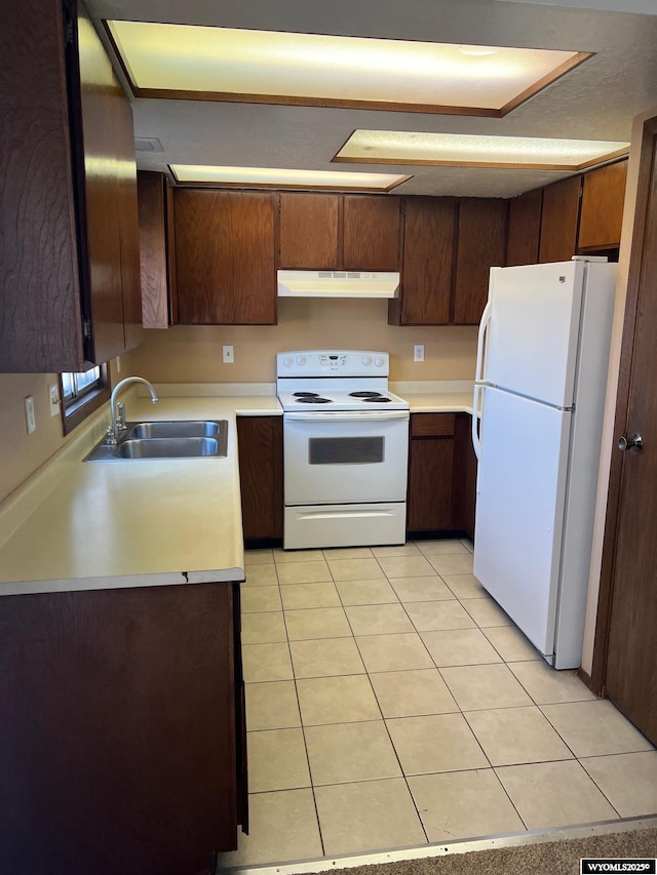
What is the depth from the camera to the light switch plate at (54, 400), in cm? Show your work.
Edges: (53, 384), (55, 415)
Actual size parallel to the image plane: about 11.5 cm
Apparent size = sqrt((55 - 53)^2 + (415 - 384)^2) = 31 px
Focal length: about 640 px
Distance from the camera = focal length * actual size / apparent size = 640 * 11.5 / 31 = 237.4 cm
